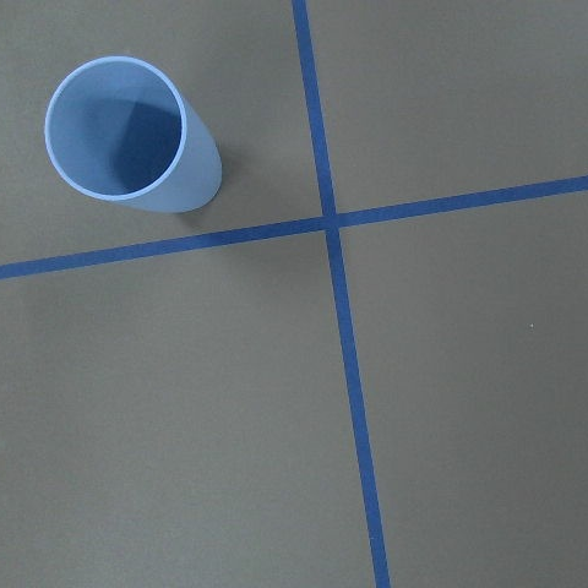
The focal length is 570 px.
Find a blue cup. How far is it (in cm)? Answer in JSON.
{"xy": [129, 143], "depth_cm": 38.3}
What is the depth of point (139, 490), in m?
0.411
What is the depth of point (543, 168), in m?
0.405
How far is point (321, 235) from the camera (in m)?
0.409
